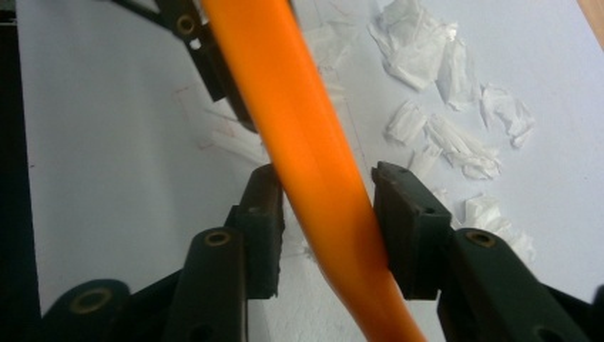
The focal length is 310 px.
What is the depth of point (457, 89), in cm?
25.4
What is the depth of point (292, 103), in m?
0.079
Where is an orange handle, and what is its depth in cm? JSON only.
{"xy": [254, 27], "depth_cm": 7.6}
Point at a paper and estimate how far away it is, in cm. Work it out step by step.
Pixel: (412, 36)
Edge pixels: (377, 21), (440, 59)
Size in pixels = √((440 − 377)² + (59 − 21)²) = 74 px
True size ≈ 6.1 cm
Distance = focal length × true size ÷ size in pixels = 310 × 6.1 ÷ 74 = 25.6 cm
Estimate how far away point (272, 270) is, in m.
0.074
